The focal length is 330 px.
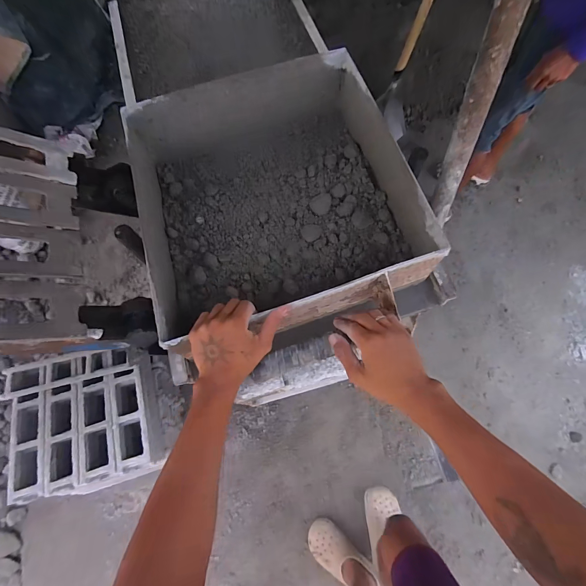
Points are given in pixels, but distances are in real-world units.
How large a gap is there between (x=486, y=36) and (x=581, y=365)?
1.49 meters

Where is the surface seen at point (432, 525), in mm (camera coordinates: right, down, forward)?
(506, 845, 1204)

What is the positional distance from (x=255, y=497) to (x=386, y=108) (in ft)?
6.16

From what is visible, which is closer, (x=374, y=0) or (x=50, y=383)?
(x=50, y=383)

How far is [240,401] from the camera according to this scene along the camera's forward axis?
0.79 m

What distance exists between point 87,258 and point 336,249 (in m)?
1.46

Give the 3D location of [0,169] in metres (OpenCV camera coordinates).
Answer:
(-0.491, -0.207, 0.556)

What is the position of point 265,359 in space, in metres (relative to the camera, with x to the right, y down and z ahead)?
(-0.040, 0.098, 0.488)

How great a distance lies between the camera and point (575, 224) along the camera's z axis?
1663 mm

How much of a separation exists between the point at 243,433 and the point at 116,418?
1.690 ft

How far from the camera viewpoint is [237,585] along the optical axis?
3.910ft

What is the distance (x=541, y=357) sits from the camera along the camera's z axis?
140.5cm

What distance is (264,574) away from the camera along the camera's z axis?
3.919ft

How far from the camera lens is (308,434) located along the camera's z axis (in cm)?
128.6

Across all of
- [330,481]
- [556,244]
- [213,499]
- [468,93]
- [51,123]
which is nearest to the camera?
[213,499]

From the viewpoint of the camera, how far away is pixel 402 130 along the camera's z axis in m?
1.87

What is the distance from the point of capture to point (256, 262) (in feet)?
2.02

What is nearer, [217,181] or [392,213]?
[392,213]

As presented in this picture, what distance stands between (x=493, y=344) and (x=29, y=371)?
1.73m

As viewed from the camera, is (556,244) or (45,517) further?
(556,244)

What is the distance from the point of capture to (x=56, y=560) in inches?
52.21

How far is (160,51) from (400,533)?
1.34m

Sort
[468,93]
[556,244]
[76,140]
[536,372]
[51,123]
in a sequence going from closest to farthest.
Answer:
[468,93], [536,372], [556,244], [76,140], [51,123]
